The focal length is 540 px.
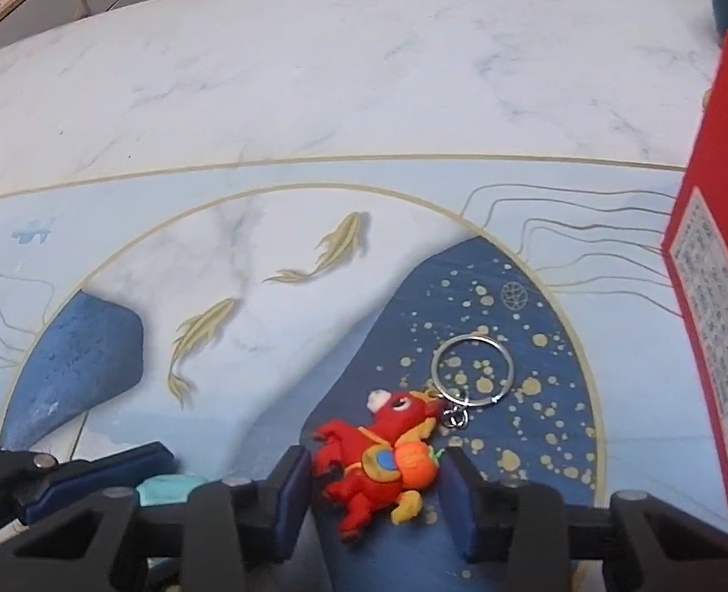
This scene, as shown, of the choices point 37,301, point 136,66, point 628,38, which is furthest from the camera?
point 136,66

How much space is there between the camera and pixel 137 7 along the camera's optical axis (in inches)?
19.35

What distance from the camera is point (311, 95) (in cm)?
31.7

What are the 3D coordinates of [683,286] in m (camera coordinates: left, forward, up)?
(-0.128, 0.192, 0.006)

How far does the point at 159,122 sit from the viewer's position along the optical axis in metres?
0.327

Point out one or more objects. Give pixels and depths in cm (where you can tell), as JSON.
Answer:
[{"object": "red dragon keychain", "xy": [379, 469], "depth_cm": 15.9}, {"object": "silver key ring", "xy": [471, 371]}]

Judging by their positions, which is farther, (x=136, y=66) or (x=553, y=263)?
(x=136, y=66)

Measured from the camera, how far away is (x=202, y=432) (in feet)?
0.628

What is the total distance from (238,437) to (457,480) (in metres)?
0.103

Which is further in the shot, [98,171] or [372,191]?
[98,171]

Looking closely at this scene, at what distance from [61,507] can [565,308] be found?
7.54 inches

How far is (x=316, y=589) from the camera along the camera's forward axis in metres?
0.152

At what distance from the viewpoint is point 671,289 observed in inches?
7.97

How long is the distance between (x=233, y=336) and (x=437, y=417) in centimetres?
8.9

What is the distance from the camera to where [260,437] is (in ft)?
0.616

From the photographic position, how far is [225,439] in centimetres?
18.9

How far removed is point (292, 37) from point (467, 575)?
0.369 metres

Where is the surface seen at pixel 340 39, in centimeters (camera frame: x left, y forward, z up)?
(1.8, 36.0, 18.4)
